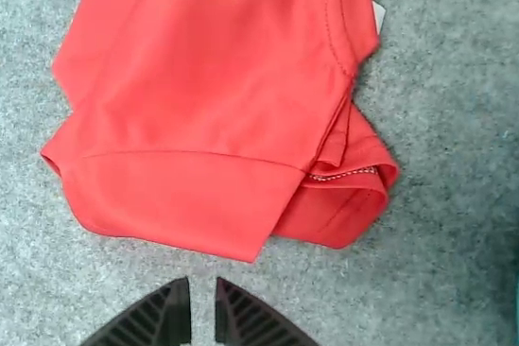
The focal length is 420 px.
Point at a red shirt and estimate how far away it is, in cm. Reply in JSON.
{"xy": [216, 113], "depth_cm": 22.8}
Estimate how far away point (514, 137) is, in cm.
21.9
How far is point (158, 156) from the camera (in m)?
0.228
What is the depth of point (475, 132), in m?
0.223
